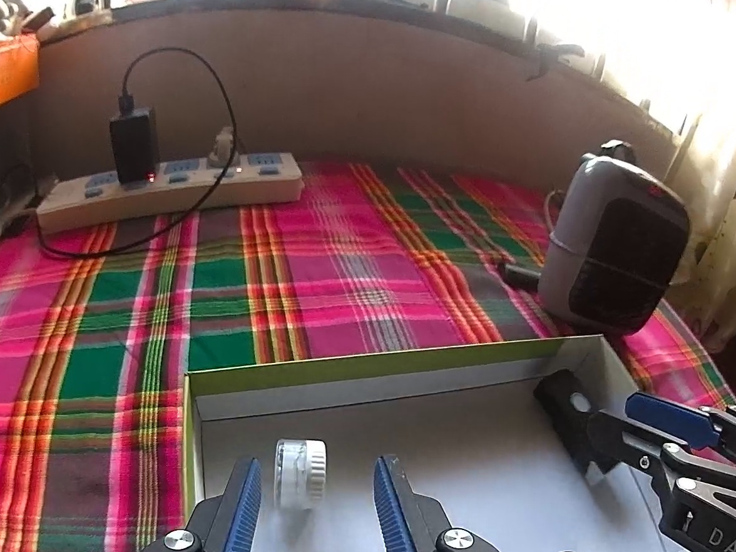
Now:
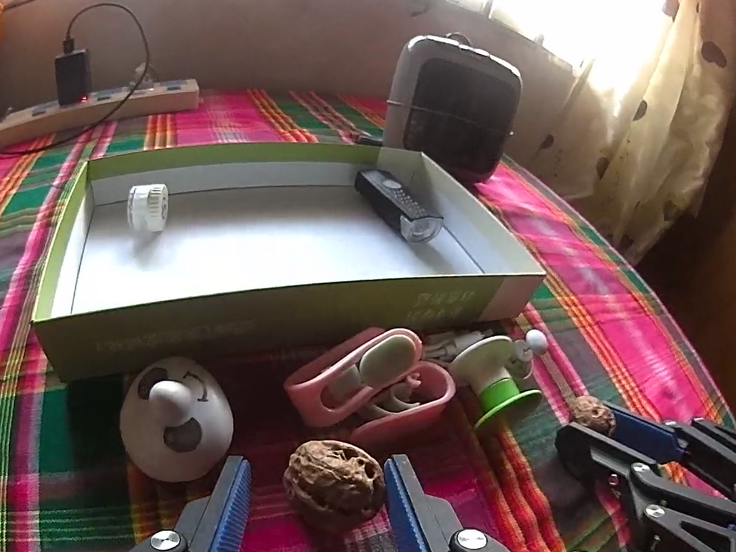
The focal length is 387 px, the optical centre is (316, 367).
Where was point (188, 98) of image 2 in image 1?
[289, 187]
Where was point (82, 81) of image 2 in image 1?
[147, 154]
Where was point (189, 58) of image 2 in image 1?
[275, 118]
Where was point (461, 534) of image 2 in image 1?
on the gripper
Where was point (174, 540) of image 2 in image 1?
on the gripper
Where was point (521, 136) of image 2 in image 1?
hidden
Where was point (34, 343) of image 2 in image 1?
out of view
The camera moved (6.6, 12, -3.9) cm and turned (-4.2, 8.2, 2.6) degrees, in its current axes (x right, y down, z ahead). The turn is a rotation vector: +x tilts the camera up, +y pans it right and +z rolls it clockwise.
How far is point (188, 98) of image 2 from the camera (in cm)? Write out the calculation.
Same point in image 1: (289, 187)
Lens distortion: too large to triangulate
Estimated depth: about 33.7 cm
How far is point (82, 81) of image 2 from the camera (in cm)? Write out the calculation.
Same point in image 1: (147, 154)
Lens distortion: too large to triangulate
Estimated depth: about 28.2 cm
